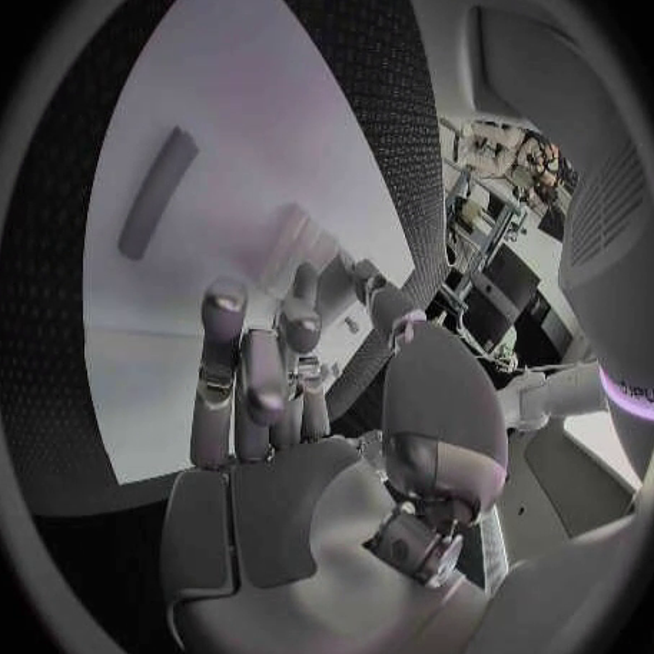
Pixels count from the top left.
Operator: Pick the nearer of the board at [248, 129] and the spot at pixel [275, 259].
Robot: the board at [248, 129]
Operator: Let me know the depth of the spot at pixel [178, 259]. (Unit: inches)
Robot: 3.5 in
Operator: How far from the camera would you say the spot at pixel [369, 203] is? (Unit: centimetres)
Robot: 16.2 cm
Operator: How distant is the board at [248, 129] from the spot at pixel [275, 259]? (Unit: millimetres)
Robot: 69 mm
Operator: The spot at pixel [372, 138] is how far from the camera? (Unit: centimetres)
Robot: 12.0 cm
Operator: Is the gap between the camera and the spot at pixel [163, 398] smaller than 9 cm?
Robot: no
